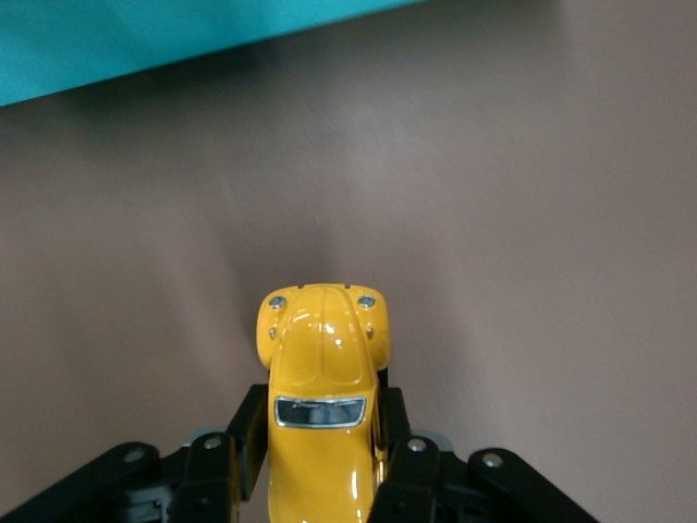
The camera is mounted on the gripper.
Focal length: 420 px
[request] Which is farther from the spot the photo was taken from, the point at (x=265, y=158) or the car at (x=321, y=403)?
A. the point at (x=265, y=158)
B. the car at (x=321, y=403)
[reply] A.
[request] Which is farther from the spot the photo was taken from, the point at (x=665, y=317) or the point at (x=410, y=457)?
A. the point at (x=665, y=317)
B. the point at (x=410, y=457)
[reply] A.
[request] how far away is the car at (x=321, y=403) from the point at (x=667, y=390)
A. 0.205 m
B. 0.384 m
[reply] A.
[request] Depth reading at the point at (x=634, y=241)?
A. 0.219 m
B. 0.352 m
[reply] A.
[request] Please estimate how far the point at (x=665, y=317) lies from the point at (x=634, y=241).
A. 0.045 m
B. 0.025 m
[reply] A.
[request] What's the distance to the point at (x=208, y=248) from the camera position?
A. 0.124 m
B. 0.226 m
[reply] B.
[request] How far back from the lens is the point at (x=667, y=390)?
A. 0.461 m
B. 0.228 m
[reply] B.
